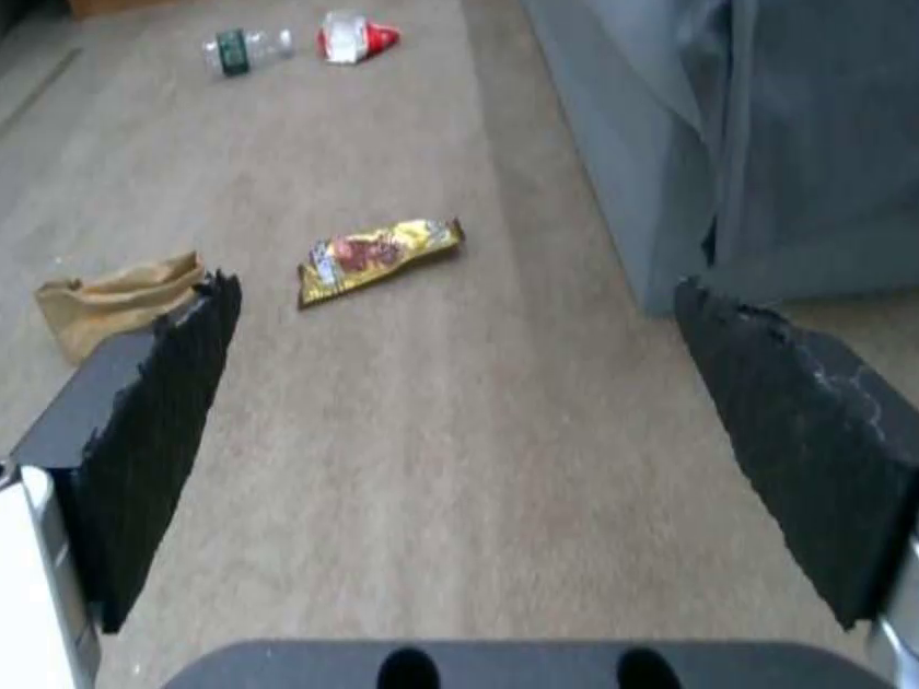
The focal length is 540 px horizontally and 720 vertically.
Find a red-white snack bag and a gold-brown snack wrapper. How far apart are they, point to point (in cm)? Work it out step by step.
Red-white snack bag: pixel (347, 36), depth ≈ 104.2 cm
Gold-brown snack wrapper: pixel (344, 264), depth ≈ 64.5 cm
Gap in the image plane ≈ 35.7 cm
Depth gap = 104.2 - 64.5 = 39.7 cm
Distance = √(gap in the image plane² + depth gap²) = √(35.7² + 39.7²) = 53.4 cm
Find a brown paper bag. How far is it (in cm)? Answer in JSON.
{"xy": [128, 299], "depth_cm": 60.7}
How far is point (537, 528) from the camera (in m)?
0.426
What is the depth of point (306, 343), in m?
0.588
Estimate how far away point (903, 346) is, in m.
0.483
